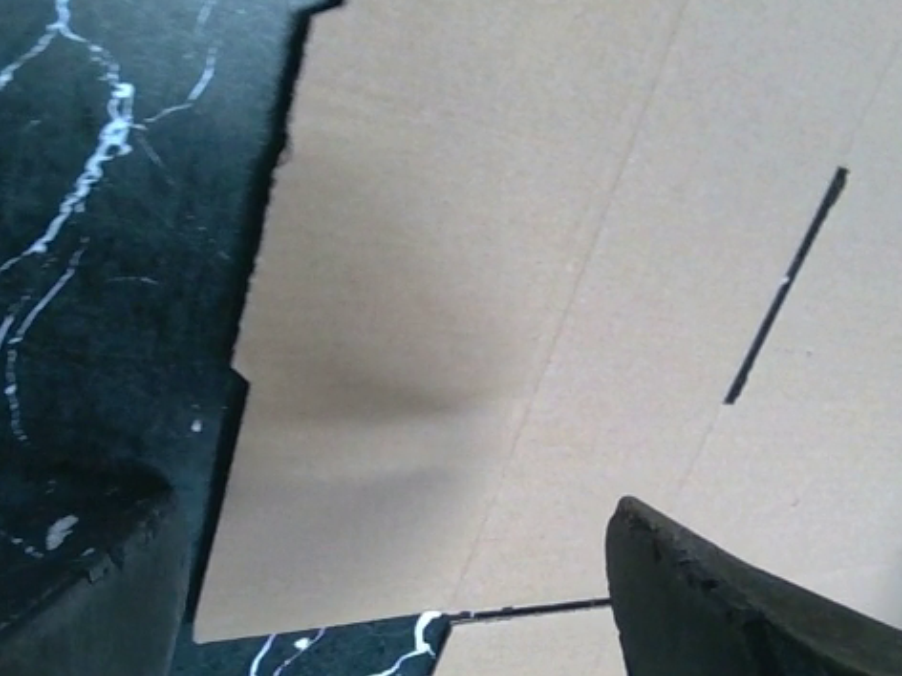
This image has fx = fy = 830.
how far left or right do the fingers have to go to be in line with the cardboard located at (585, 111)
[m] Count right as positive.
0.034
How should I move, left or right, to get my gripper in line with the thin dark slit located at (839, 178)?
right
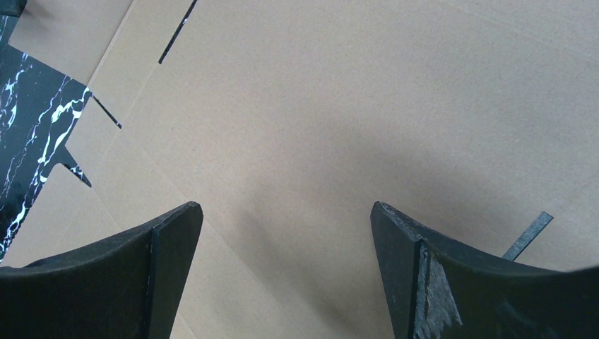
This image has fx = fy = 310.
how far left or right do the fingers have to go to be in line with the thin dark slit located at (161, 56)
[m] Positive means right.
-0.099
